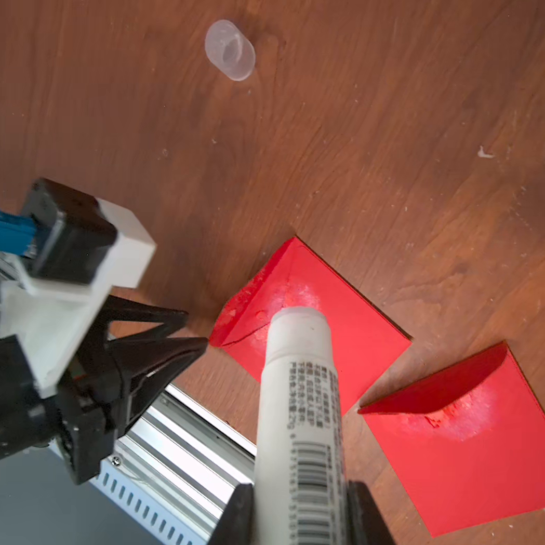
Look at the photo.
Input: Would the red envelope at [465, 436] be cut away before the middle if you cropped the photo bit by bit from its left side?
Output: no
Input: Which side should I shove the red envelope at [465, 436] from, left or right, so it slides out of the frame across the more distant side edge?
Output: right
